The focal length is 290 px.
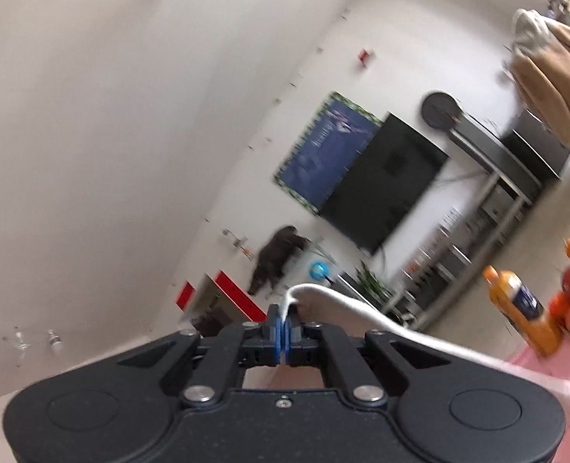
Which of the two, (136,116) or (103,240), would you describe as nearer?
(136,116)

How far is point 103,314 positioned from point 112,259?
808 mm

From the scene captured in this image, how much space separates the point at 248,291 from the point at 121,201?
4.996 ft

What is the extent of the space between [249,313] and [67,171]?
235.9 centimetres

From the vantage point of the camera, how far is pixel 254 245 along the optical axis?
3012mm

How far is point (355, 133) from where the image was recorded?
247.2 cm

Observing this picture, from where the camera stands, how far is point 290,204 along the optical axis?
2.81 m

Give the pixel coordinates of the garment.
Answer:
(376, 315)

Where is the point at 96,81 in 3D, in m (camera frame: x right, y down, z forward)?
(-1.124, -0.911, 1.277)

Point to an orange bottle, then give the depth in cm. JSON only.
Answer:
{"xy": [519, 307], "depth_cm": 41.5}

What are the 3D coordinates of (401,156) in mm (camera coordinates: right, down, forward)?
(1004, -656, 2287)

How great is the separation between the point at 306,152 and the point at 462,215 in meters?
1.53

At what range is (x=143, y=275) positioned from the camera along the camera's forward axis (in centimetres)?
289.9

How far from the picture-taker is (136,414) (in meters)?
0.04

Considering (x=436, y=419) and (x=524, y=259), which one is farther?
(x=524, y=259)

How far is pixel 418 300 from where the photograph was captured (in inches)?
88.59

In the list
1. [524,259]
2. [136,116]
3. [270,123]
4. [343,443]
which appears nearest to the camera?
[343,443]

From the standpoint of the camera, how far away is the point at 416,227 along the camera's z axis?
90.81 inches

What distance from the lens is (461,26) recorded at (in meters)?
1.88
